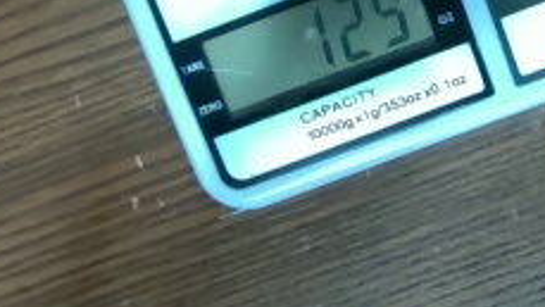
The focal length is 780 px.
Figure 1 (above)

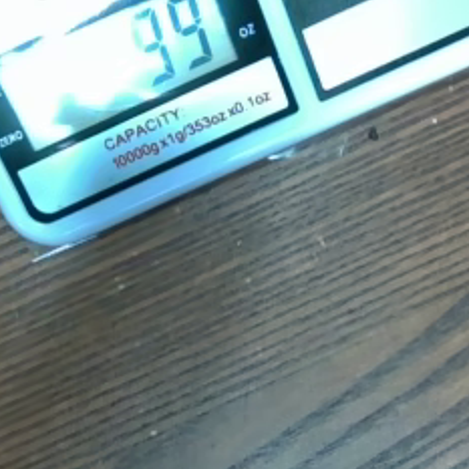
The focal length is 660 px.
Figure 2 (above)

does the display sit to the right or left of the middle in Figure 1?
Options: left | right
right
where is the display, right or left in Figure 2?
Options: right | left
left
